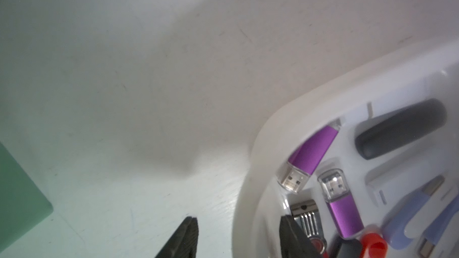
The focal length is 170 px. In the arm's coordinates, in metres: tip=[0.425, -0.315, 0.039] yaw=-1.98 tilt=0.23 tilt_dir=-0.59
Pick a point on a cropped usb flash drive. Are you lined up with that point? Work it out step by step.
Cropped usb flash drive: at (428, 201)
Going straight down, the gripper lands at: (239, 193)
Gap right in the picture ~ 0.138 m
Gap up in the picture ~ -0.008 m
Picture right, in the arm's axes = (cos(yaw), sin(yaw)) = (cos(-1.98), sin(-1.98)) = (-0.398, -0.917)
Picture up, in the arm's axes = (-sin(yaw), cos(yaw)) = (0.917, -0.398)
Move = gap right * picture right + gap up * picture up = 0.138 * (-0.398, -0.917) + (-0.008) * (0.917, -0.398) = (-0.062, -0.123) m
Target = tip + move = (0.425, -0.315) + (-0.062, -0.123) = (0.363, -0.438) m
Length of the move = sqrt((-0.062)**2 + (-0.123)**2) = 0.138 m
Lined up (within 0.02 m)? 0.138 >= 0.02, so no
